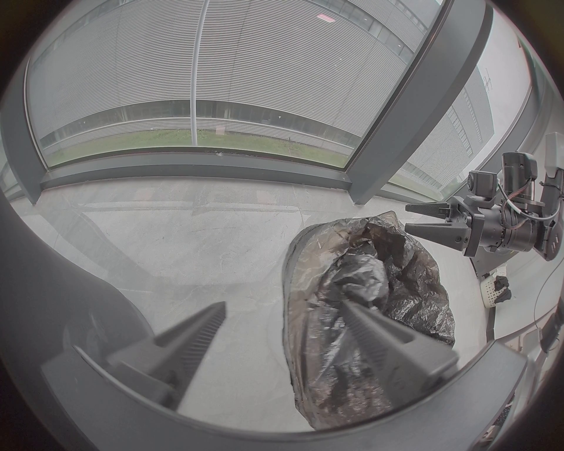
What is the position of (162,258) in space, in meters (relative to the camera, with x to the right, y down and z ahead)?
(-0.266, 0.072, 0.283)

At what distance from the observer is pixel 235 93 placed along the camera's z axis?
1.064 ft

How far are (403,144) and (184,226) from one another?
67.6 centimetres

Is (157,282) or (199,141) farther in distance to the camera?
(199,141)

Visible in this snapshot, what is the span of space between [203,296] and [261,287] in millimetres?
124

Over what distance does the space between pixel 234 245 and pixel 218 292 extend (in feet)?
0.369

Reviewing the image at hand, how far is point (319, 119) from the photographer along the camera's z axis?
431 mm

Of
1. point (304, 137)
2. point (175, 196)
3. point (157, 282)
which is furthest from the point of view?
point (304, 137)

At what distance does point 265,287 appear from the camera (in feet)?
1.062

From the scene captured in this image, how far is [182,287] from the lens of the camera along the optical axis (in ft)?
0.880

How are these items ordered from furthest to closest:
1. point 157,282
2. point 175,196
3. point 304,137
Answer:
1. point 304,137
2. point 175,196
3. point 157,282

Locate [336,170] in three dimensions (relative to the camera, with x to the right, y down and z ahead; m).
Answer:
(0.235, -0.240, 0.608)

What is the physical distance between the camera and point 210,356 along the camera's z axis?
0.709ft

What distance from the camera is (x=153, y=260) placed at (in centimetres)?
27.4

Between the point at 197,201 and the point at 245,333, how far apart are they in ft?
1.152

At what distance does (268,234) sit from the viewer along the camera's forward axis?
0.401m

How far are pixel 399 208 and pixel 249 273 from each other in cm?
86.3

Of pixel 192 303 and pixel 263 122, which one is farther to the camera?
pixel 263 122

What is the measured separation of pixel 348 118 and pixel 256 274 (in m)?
0.568

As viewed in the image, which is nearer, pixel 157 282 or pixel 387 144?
pixel 157 282

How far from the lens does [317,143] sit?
50.9cm

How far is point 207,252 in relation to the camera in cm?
32.6

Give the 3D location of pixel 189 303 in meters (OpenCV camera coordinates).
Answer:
(-0.184, 0.154, 0.257)
